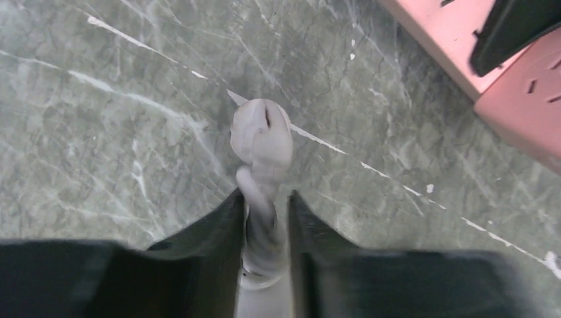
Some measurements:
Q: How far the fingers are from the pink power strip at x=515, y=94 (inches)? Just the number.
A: 5.5
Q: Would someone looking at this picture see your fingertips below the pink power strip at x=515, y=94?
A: yes
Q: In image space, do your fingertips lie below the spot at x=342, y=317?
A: no
